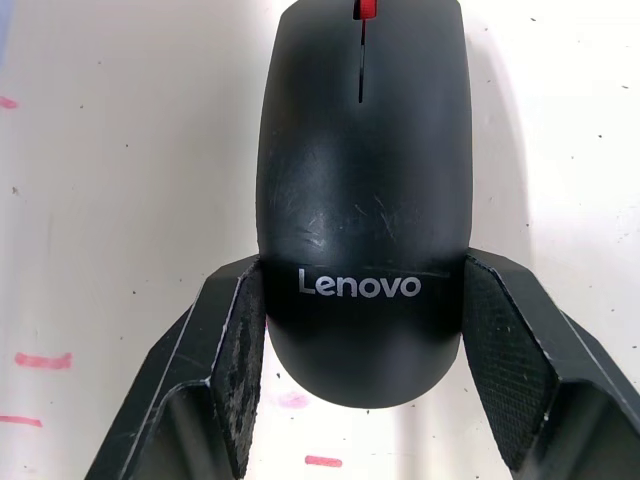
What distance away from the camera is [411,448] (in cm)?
11.5

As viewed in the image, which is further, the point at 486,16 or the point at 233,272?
the point at 486,16

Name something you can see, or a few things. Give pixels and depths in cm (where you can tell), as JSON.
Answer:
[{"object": "red scroll wheel", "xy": [367, 9]}, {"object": "pale logo", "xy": [358, 285], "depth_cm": 8.2}]

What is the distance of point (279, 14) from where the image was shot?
12.7cm

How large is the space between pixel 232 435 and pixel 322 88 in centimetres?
7.3

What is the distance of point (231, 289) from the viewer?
0.07 metres

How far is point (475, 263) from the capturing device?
0.269 feet

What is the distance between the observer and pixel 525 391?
62mm

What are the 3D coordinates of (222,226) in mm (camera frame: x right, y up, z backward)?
(-29, 4, -119)

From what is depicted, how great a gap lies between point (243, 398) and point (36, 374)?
0.330 feet

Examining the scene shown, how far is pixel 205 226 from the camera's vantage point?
12.0cm

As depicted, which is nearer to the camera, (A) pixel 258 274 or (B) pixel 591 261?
(A) pixel 258 274

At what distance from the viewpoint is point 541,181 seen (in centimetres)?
11.5

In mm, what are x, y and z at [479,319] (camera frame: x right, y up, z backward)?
(34, -17, -80)

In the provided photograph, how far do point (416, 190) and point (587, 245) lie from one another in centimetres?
6.6

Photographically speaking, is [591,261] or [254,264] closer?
[254,264]

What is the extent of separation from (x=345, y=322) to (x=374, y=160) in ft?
0.12

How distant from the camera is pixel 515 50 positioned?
119mm
